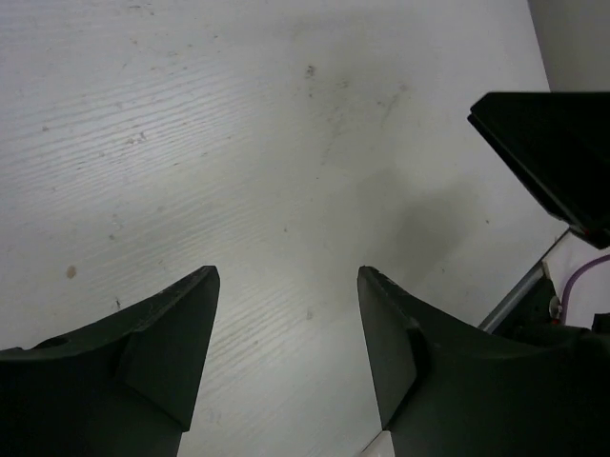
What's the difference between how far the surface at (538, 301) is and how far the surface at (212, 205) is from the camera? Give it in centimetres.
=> About 20.0 cm further away.
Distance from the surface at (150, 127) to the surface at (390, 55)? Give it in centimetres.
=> Close to 21.6 cm.
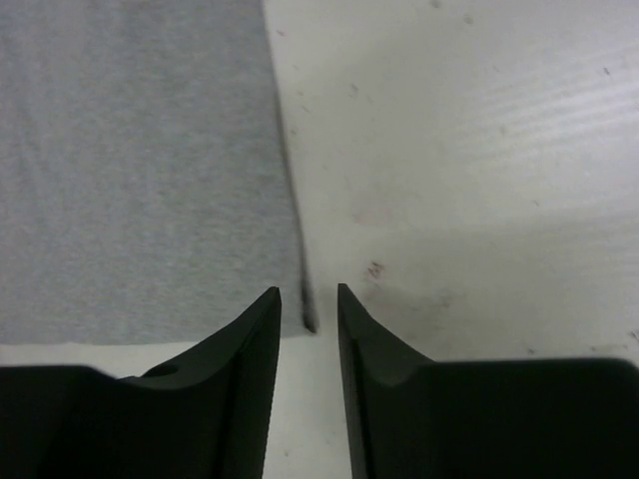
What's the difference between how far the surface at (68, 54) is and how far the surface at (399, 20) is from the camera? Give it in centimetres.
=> About 11.3 cm further away.
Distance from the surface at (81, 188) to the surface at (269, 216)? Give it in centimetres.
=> Close to 16.8 cm.
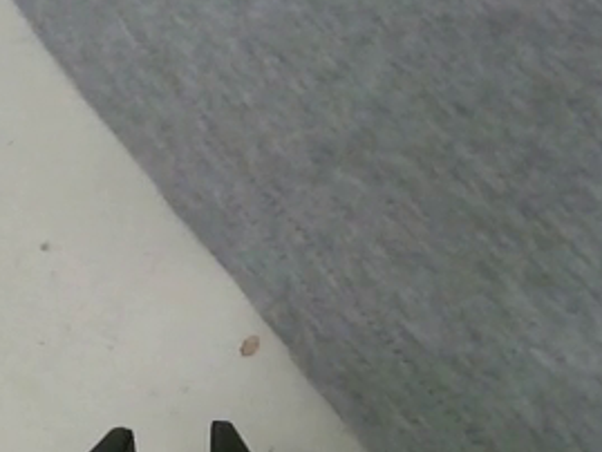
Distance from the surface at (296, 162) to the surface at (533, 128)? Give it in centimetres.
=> Close to 5.2 cm.
